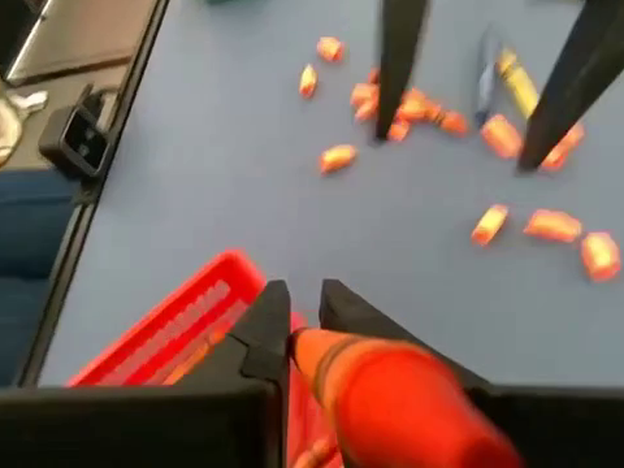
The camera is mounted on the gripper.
the yellow crayon at column 514, row 73 left-right offset from the gripper axis (m; use signs: + is right) = +0.161
the yellow crayon at column 514, row 73 along-axis offset from the fingertips (m) = 0.215
vertical aim offset for the yellow crayon at column 514, row 73, gripper frame (m; positive means down) = -0.057
